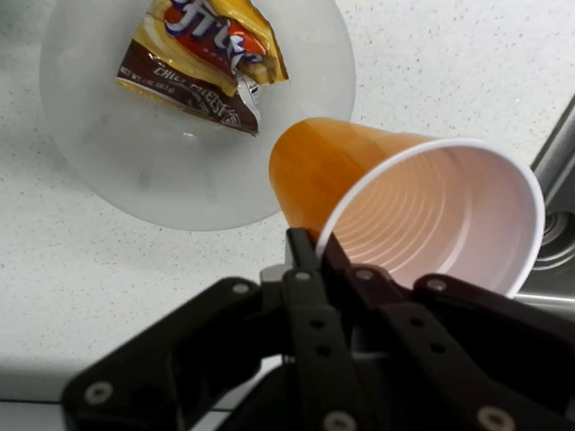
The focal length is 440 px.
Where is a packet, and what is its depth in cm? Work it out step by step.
Location: (203, 54)
Edges: (140, 24), (281, 81)
Size in pixels = √((281 - 140)² + (81 - 24)²) = 152 px
Actual size ≈ 10.7 cm
Distance from the camera = focal length × actual size / size in pixels = 440 × 10.7 / 152 = 31.0 cm
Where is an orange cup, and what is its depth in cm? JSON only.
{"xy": [427, 202], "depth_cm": 21.0}
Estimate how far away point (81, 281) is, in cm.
46.6
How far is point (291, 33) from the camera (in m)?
0.328
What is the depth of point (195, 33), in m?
0.301
